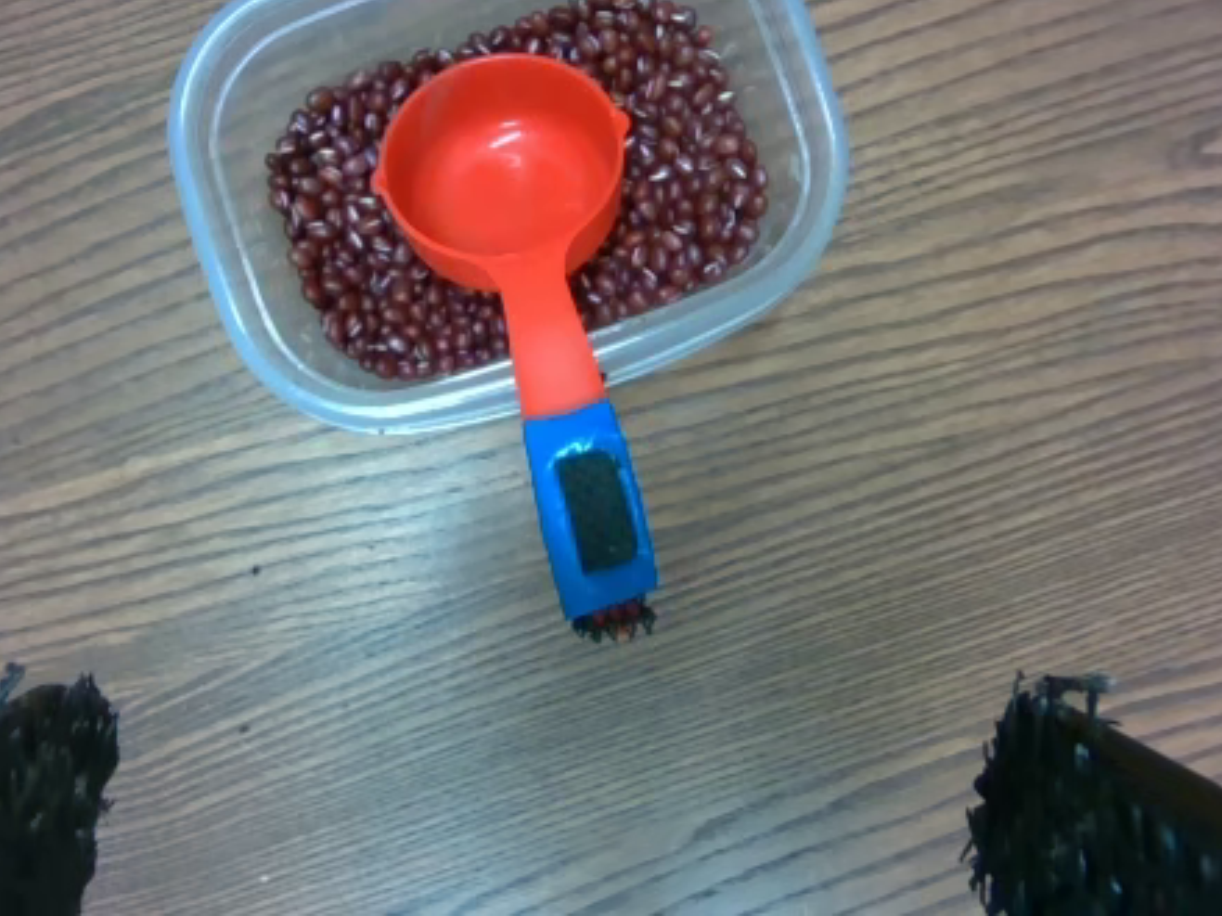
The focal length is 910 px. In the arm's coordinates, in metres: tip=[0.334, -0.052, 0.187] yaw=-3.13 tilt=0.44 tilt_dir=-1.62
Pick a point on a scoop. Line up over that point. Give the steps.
Scoop: pixel (505, 135)
Going straight down, the gripper lands at: (546, 574)
Offset right in the image ≈ -0.012 m
Offset up in the image ≈ 0.115 m
Image right, in the arm's axes = (cos(yaw), sin(yaw)) = (cos(-3.13), sin(-3.13)) = (-1.000, -0.012)
Image up, in the arm's axes = (-sin(yaw), cos(yaw)) = (0.012, -1.000)
Move = offset right × image right + offset up × image up = -0.012 × (-1.000, -0.012) + 0.115 × (0.012, -1.000) = (0.013, -0.115) m
New position = tip + move = (0.334, -0.052) + (0.013, -0.115) = (0.347, -0.167) m
Length of the move = √(0.013² + (-0.115)²) = 0.116 m
Already lined up (within 0.02 m)? 0.116 ≥ 0.02, so no
